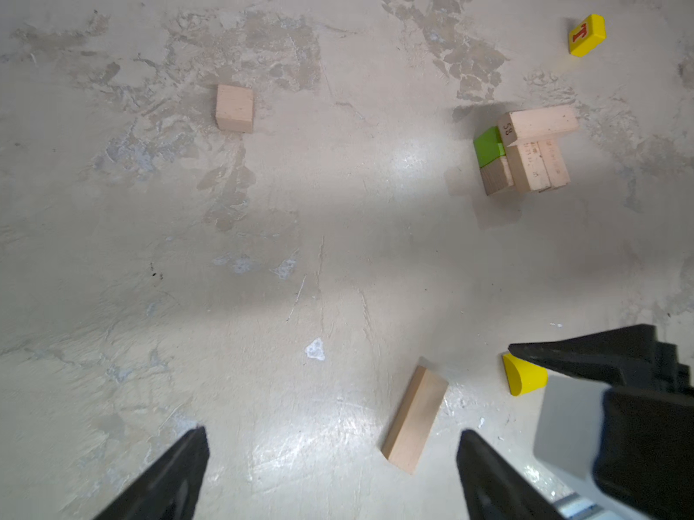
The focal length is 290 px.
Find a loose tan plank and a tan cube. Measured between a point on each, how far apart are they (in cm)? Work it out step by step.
Loose tan plank: at (414, 418), depth ≈ 24.3 cm
Tan cube: at (234, 107), depth ≈ 24.7 cm
Difference across the image ≈ 28.7 cm
Depth difference = 24.7 - 24.3 = 0.4 cm
Straight-line distance = √(difference across the image² + depth difference²) = √(28.7² + 0.4²) = 28.7 cm
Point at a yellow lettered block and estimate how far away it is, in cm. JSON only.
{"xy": [586, 35], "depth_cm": 35.6}
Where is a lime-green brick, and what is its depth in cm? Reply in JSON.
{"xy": [488, 144], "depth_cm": 30.0}
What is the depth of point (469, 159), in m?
0.314
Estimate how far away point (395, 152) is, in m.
0.296
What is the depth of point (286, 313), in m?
0.249
